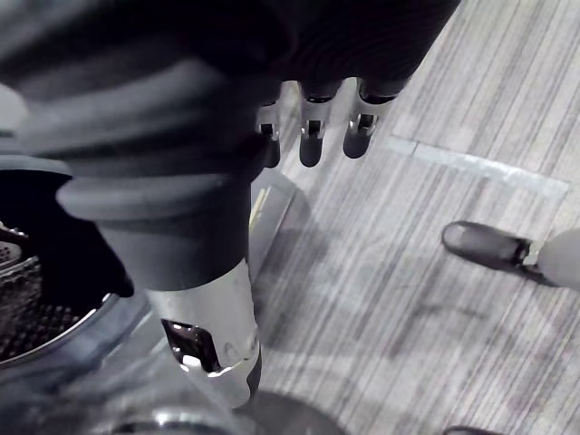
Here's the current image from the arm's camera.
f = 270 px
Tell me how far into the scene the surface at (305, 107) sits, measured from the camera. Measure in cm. Depth: 15.5 cm.
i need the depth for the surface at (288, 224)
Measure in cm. Its depth is about 66.5 cm.
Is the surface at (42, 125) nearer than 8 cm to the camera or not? yes
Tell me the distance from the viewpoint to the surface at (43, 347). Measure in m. It's roughly 0.378 m from the lens.
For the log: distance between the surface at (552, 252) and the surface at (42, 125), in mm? Around 565 mm, point to point.
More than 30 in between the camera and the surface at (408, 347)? no
